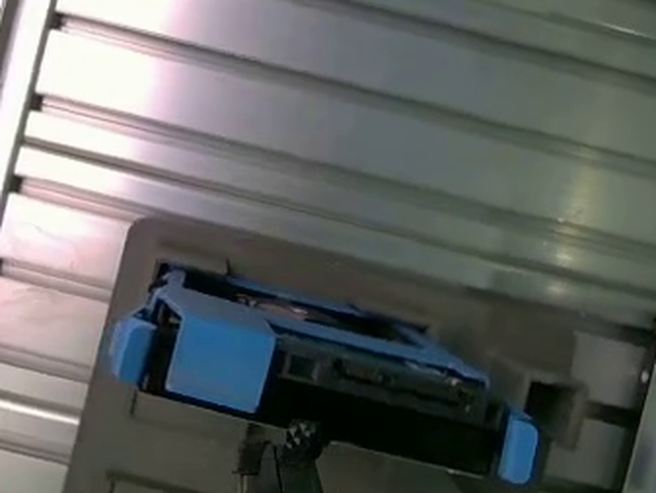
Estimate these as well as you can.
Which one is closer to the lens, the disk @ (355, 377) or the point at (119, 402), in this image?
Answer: The disk @ (355, 377), it seems.
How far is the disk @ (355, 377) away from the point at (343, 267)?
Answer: approx 15.1 centimeters
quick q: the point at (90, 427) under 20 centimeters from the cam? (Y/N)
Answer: N
